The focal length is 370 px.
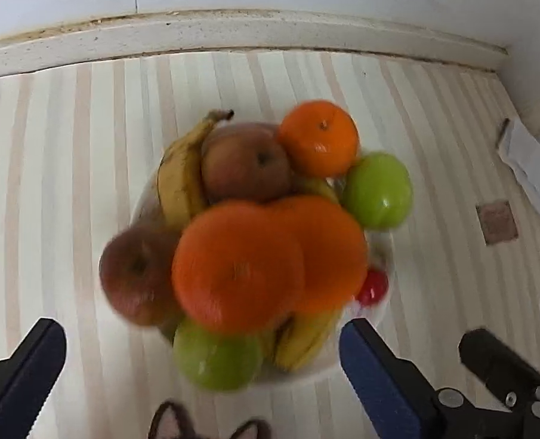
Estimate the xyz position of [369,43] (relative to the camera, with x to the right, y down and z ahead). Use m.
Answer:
(0.130, -0.211, 0.402)

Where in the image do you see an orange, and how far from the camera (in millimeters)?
(237, 270), 157 millimeters

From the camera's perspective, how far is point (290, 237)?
0.177m

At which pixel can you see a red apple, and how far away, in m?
[139,276], 0.185 m

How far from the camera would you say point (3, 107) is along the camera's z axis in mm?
279

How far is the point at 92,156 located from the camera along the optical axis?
0.947 ft

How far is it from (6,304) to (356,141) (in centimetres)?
30.5

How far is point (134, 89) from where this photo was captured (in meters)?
0.319

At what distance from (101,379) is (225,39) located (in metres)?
0.341

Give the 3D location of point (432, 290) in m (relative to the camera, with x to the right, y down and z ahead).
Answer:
(0.162, 0.068, 0.331)

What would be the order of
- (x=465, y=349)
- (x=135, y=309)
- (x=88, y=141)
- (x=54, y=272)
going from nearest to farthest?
(x=465, y=349), (x=135, y=309), (x=54, y=272), (x=88, y=141)

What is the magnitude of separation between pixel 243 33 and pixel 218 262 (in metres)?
0.285

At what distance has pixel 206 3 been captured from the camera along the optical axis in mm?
311

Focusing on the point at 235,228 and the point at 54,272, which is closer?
the point at 235,228

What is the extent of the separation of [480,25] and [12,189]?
602 millimetres

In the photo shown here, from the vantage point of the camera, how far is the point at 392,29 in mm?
386

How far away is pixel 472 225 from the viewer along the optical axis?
0.372 metres

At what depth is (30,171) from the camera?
0.883 ft
